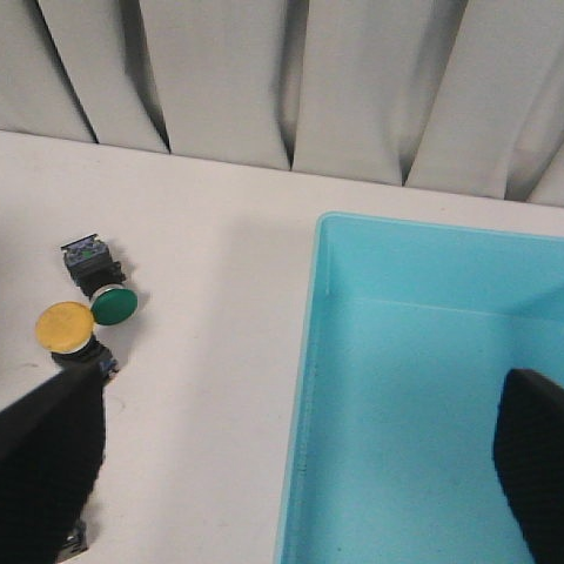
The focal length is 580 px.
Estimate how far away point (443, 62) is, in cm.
48.3
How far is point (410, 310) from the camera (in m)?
0.503
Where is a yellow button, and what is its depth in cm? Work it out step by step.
Location: (65, 323)
Endpoints: (35, 327), (93, 327)
Apparent span = 93 - 35 = 58 px
True span ~ 3.7 cm
Depth = focal length * true span / apparent span = 580 * 3.7 / 58 = 37.0 cm
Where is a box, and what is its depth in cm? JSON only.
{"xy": [425, 311], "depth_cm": 50.3}
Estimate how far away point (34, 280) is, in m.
0.507
